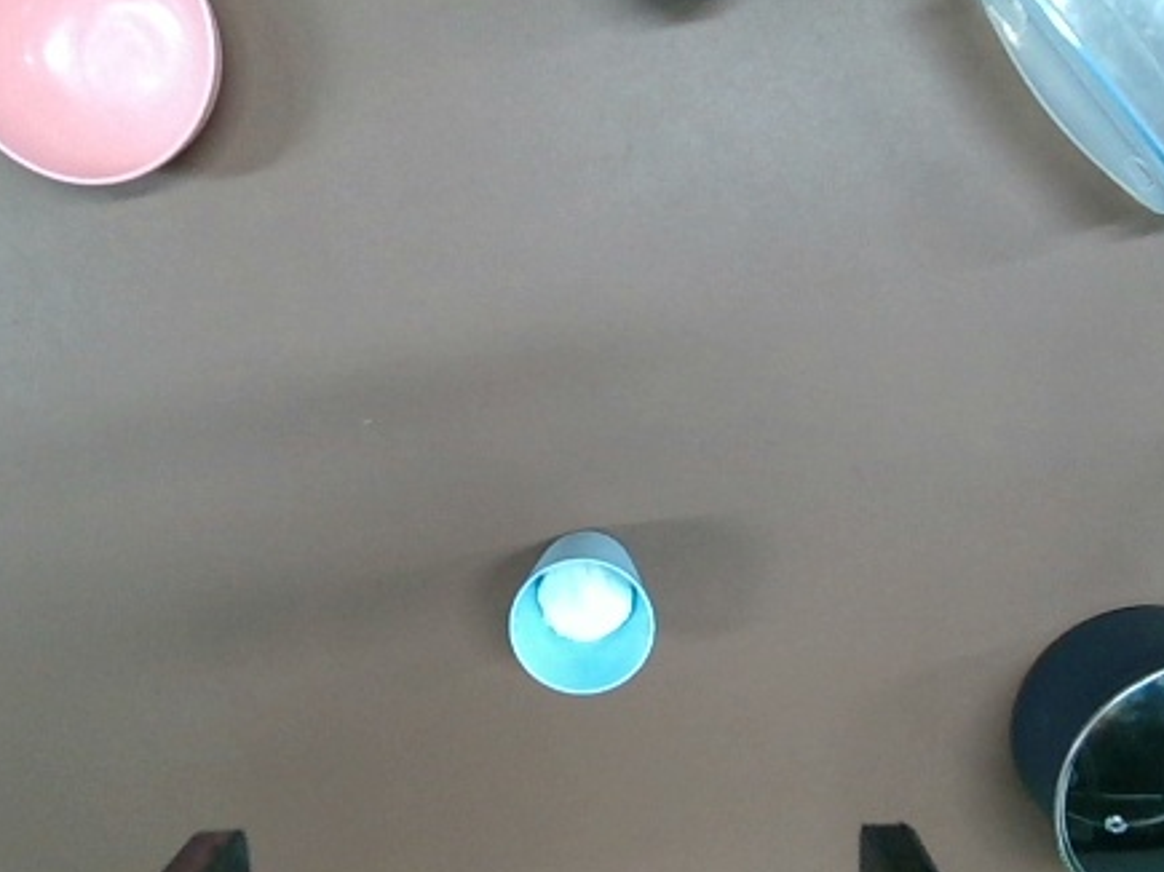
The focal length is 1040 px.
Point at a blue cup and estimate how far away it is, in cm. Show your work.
Location: (582, 619)
Opposite edges: (547, 553), (614, 687)
Apparent size = sqrt((614 - 547)^2 + (687 - 553)^2) = 150 px
Physical size ≈ 8.7 cm
Depth = focal length * physical size / apparent size = 1040 * 8.7 / 150 = 60.3 cm
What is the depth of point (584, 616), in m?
0.615
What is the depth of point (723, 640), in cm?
63.3
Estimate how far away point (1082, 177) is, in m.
0.567
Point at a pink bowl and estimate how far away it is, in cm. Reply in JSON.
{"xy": [76, 25], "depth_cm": 53.2}
